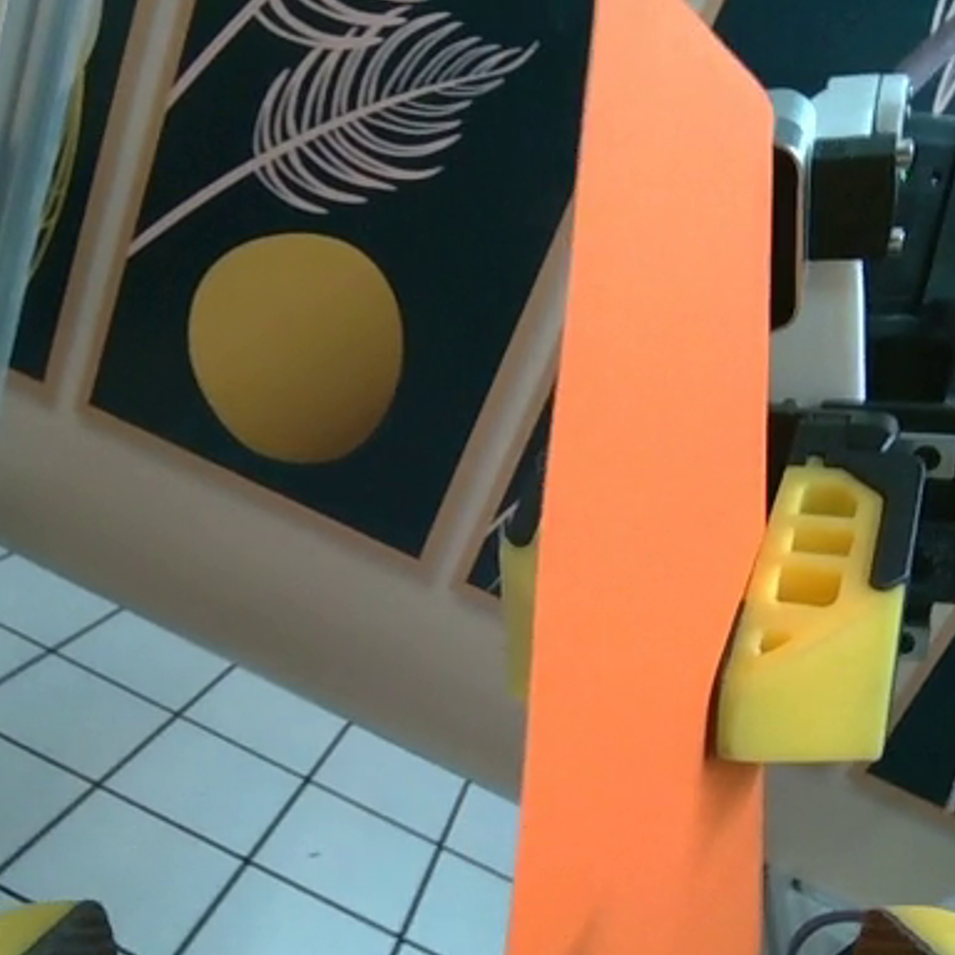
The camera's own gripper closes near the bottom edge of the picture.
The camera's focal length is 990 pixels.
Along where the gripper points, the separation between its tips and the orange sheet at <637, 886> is 4 centimeters.
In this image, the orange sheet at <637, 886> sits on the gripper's right.
